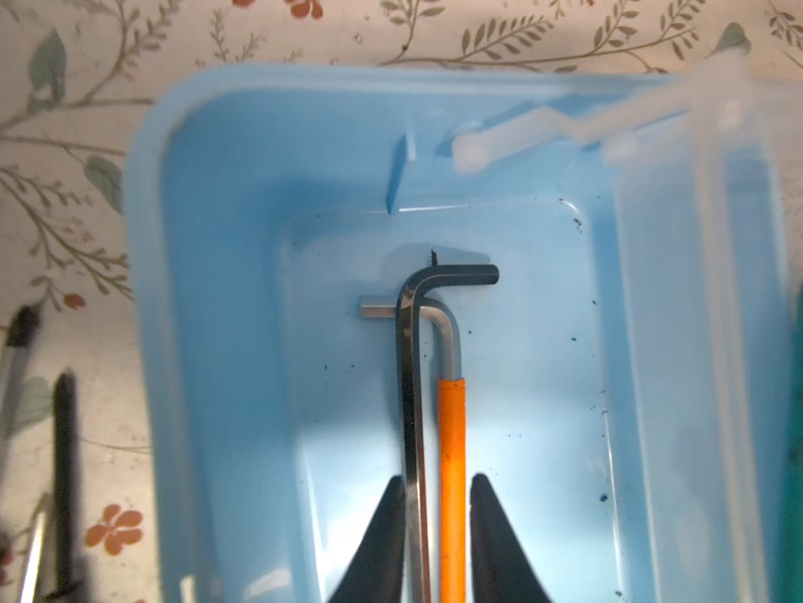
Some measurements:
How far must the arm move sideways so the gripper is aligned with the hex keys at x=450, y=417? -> 7 mm right
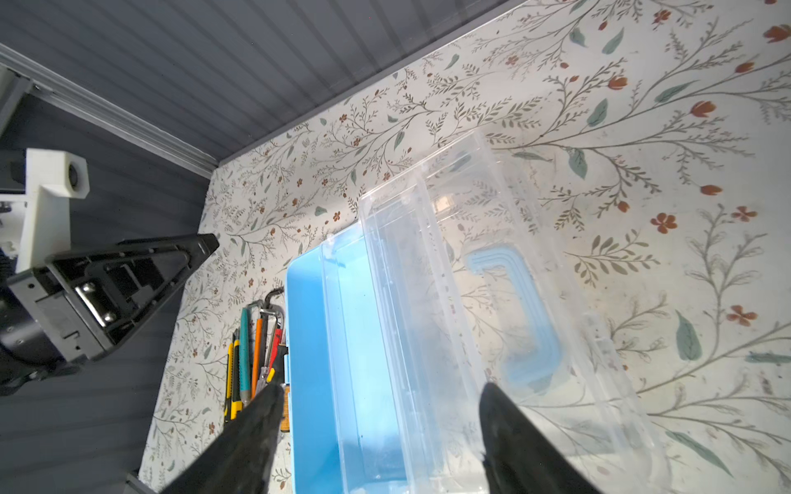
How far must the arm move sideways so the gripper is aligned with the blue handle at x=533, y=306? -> 157 mm right
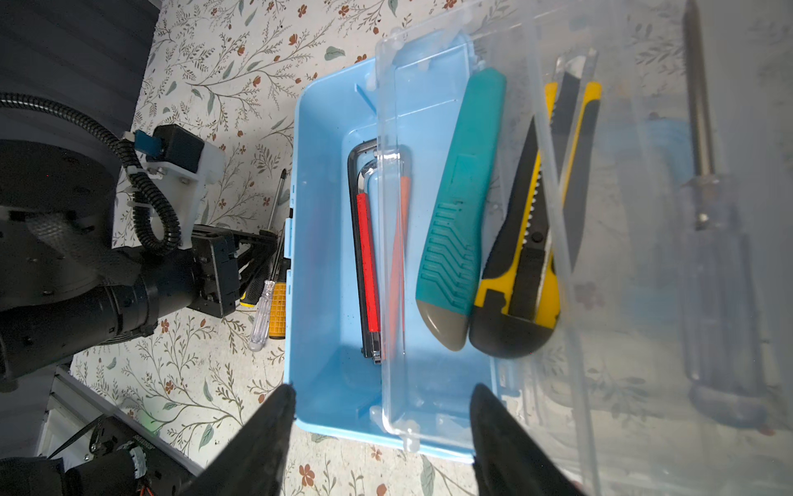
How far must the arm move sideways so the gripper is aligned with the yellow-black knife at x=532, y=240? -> 77 mm right
